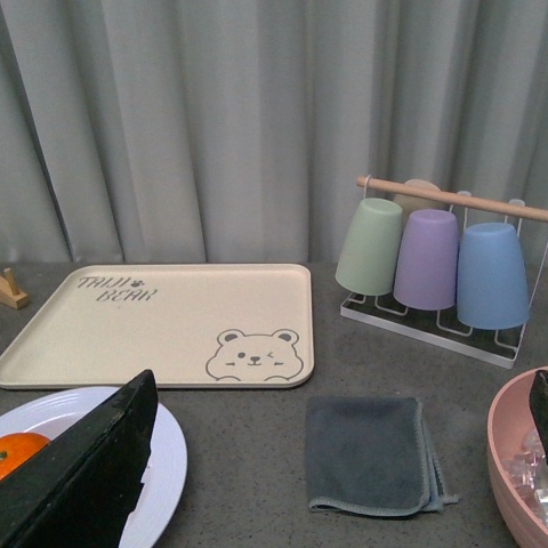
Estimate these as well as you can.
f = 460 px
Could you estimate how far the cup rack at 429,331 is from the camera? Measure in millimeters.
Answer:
Approximately 596mm.
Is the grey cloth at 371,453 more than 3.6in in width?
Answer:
yes
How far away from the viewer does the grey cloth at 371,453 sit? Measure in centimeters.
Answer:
It's roughly 43.0cm from the lens.
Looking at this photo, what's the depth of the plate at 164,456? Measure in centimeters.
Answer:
The depth is 40.3cm.
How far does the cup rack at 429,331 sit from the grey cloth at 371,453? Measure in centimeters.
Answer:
Just about 21.8cm.
